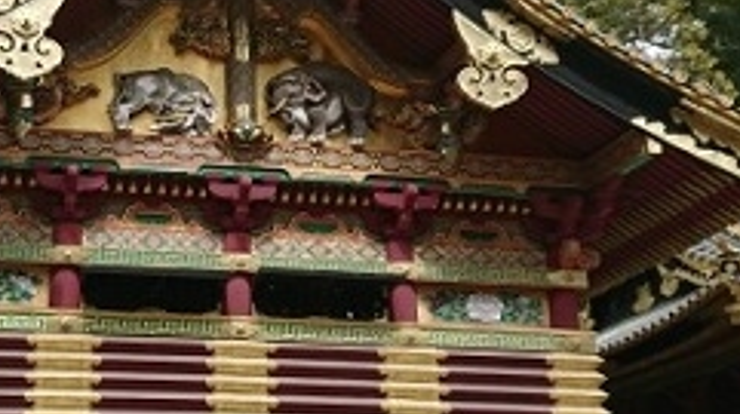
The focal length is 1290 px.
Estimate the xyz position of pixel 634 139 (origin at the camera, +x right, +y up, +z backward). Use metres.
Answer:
(2.24, 0.57, -11.57)

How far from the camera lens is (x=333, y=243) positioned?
11.6m

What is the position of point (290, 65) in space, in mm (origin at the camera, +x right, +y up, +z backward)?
(-736, 1287, -11818)

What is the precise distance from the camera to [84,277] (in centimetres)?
1105

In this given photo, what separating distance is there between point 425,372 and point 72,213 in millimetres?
3335

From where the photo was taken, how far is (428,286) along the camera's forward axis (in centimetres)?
1169

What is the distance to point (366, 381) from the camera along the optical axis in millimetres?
11107

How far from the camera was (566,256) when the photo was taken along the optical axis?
12.1 metres

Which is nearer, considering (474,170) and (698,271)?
(474,170)

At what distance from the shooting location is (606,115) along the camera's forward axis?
11519mm

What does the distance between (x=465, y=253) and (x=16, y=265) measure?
4.05m

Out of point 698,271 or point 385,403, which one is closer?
point 385,403

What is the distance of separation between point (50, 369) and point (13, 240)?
3.76 feet

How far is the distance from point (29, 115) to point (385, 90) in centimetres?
337

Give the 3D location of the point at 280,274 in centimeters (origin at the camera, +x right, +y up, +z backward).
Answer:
(-79, -60, -1136)

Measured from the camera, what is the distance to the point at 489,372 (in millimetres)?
11537

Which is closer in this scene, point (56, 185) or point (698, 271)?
point (56, 185)

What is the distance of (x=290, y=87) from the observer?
1168cm

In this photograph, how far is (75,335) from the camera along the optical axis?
34.0 feet

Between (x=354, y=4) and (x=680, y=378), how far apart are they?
7.48m

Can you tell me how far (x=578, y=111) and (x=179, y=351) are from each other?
13.4 feet
